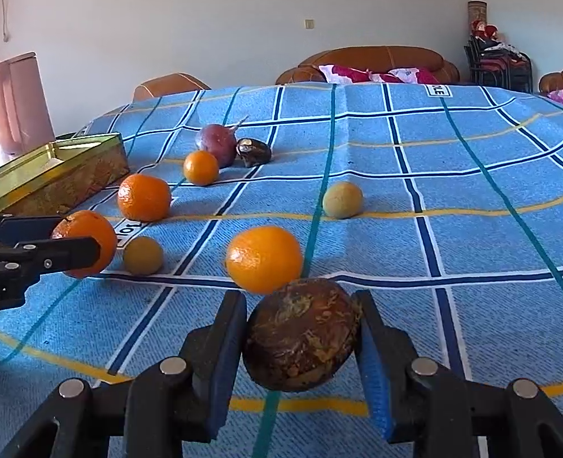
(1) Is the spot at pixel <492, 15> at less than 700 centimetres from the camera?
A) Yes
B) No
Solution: A)
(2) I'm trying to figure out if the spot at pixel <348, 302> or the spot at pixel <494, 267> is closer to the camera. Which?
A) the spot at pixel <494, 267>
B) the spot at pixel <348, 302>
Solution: B)
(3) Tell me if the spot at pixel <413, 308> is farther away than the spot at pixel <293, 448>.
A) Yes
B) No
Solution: A)
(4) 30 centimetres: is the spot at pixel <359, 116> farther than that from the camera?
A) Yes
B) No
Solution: A)
